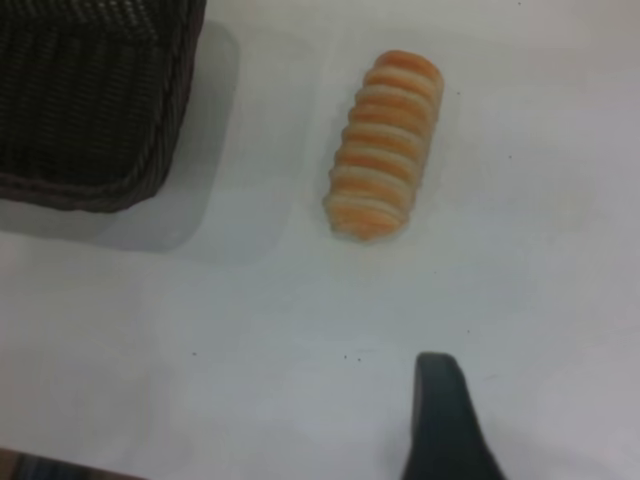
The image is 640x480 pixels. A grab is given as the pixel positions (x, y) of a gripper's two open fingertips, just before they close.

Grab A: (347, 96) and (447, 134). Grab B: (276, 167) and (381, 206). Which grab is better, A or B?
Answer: A

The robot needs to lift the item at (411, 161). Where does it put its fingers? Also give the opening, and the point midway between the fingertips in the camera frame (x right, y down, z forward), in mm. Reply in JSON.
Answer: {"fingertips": [[329, 135], [440, 165]], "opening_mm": 86, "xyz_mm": [52, -70, 452]}

